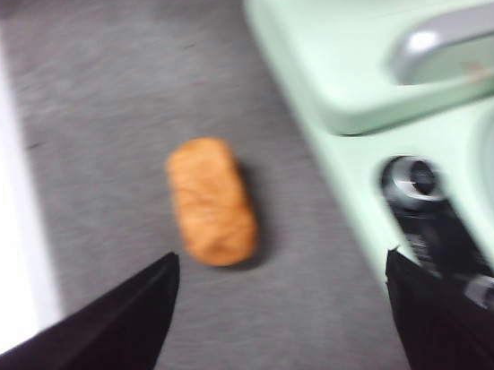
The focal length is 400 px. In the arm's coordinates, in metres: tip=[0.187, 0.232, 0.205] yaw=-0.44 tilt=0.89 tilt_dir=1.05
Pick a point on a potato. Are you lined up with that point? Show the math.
Potato: at (212, 202)
Where the gripper would land if lowered vertically: (252, 337)
Offset right in the picture: about -0.033 m
Offset up in the picture: about 0.077 m
Picture right, in the arm's axes = (cos(yaw), sin(yaw)) = (cos(-0.44), sin(-0.44)) = (0.905, -0.426)
Picture up, in the arm's axes = (-sin(yaw), cos(yaw)) = (0.426, 0.905)
Move = offset right * picture right + offset up * picture up = -0.033 * (0.905, -0.426) + 0.077 * (0.426, 0.905) = (0.003, 0.084) m
New position = tip + move = (0.187, 0.232) + (0.003, 0.084) = (0.190, 0.316) m
Distance to move = sqrt(0.003^2 + 0.084^2) = 0.084 m
Lined up (within 0.02 m)? 0.084 >= 0.02, so no
